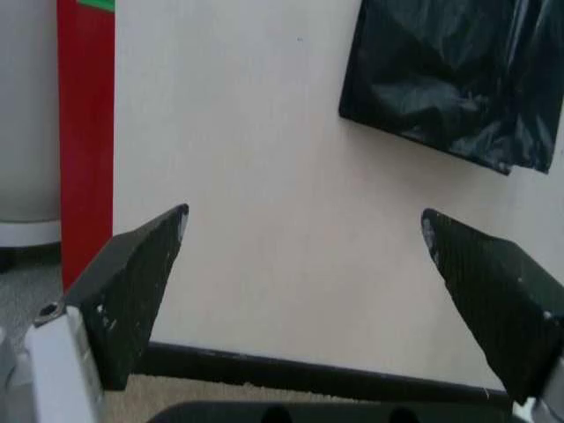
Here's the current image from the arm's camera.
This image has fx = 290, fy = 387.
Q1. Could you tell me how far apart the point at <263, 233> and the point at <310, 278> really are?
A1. 11.1 cm

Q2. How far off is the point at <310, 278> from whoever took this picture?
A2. 53.4 cm

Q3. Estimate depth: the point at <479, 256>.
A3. 8.9 cm

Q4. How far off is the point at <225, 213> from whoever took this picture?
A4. 49.7 cm

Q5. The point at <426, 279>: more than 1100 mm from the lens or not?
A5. No

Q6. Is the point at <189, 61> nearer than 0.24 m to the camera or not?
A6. No

